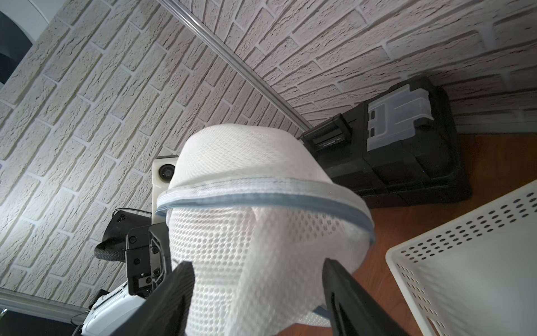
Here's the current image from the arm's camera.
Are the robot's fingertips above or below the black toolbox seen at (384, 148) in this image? below
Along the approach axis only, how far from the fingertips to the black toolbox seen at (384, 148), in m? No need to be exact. approx. 0.26 meters
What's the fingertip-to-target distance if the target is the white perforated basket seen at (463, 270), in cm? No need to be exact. approx. 42 centimeters
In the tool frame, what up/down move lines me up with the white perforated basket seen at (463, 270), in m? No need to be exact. down 0.20 meters
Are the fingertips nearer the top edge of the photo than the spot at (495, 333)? yes
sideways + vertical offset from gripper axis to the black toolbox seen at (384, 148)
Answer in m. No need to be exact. right 0.23 meters, then down 0.04 meters
